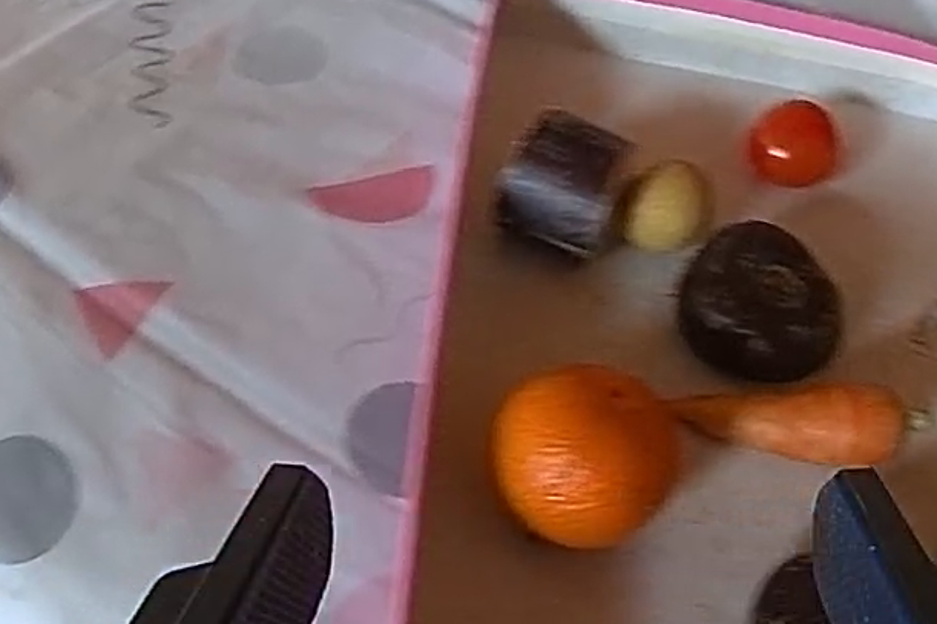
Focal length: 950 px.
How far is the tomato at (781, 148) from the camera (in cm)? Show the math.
Real size ~ 3.0 cm
Opposite edges: (745, 161), (837, 130)
Size in pixels = sqrt((837 - 745)**2 + (161 - 130)**2) = 97 px
Distance = focal length * real size / size in pixels = 950 * 3.0 / 97 = 29.4 cm
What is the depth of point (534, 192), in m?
0.233
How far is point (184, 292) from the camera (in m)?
0.222
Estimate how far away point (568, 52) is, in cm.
31.6
